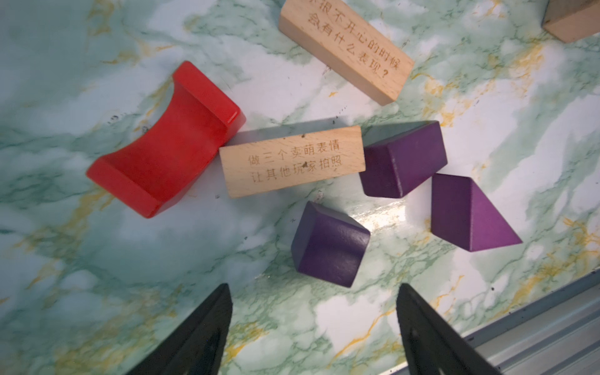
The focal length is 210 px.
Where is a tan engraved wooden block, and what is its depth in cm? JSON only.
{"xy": [292, 160], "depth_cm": 11.3}
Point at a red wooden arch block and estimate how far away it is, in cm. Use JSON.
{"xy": [166, 142], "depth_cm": 9.9}
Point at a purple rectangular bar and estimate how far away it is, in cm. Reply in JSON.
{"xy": [402, 158], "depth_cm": 11.9}
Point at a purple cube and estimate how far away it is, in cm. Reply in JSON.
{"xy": [327, 242], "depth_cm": 11.1}
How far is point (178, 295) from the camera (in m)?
0.121
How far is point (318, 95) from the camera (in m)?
0.127
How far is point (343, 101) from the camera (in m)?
0.130
